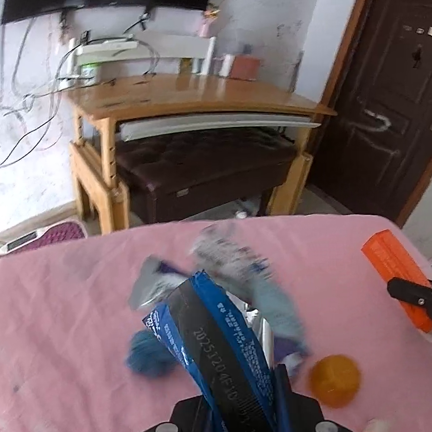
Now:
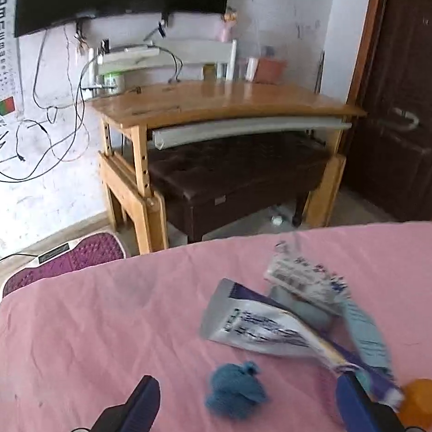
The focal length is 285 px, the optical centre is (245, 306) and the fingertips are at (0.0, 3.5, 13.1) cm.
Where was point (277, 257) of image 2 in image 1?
[200, 237]
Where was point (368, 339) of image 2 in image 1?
[276, 312]
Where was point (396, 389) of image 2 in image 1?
[296, 355]
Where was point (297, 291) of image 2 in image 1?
[216, 267]
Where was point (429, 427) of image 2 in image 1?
[342, 405]
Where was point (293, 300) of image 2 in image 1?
[212, 276]
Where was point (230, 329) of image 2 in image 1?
[153, 300]
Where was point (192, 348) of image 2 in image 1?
[122, 317]
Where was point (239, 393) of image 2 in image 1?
[150, 353]
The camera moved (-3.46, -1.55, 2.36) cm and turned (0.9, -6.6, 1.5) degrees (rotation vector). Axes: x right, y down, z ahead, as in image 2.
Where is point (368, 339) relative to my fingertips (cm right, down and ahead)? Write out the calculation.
Match in image 1: (276, 312)
Lens distortion: too large to triangulate
Depth by eye: about 17.0 cm
Right of the camera: about 7.9 cm
Down from the camera: about 2.2 cm
From the fingertips = (right, down, depth) - fingertips = (7.9, 2.2, 17.0) - (0.0, 3.5, 13.1) = (7.9, -1.3, 3.9) cm
Between the fingers? no
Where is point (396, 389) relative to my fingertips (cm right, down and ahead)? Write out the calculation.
Match in image 1: (296, 355)
Lens distortion: too large to triangulate
Depth by eye: about 13.4 cm
Right of the camera: about 8.1 cm
Down from the camera: about 4.5 cm
From the fingertips = (right, down, depth) - fingertips = (8.1, 4.5, 13.4) - (0.0, 3.5, 13.1) = (8.1, 1.0, 0.3) cm
Between the fingers? no
